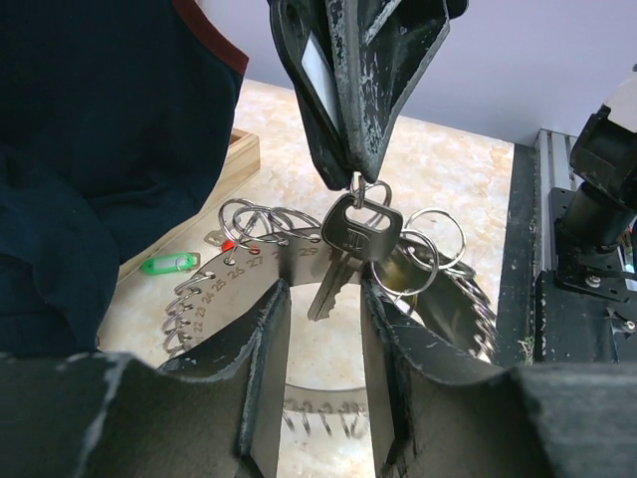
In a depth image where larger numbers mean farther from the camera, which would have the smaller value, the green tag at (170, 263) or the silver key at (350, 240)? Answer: The silver key.
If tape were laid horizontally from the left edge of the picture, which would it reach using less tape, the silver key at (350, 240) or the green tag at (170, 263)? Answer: The green tag.
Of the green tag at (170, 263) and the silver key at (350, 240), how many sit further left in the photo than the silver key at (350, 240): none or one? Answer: One.
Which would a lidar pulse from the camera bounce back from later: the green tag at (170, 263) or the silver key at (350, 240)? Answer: The green tag.
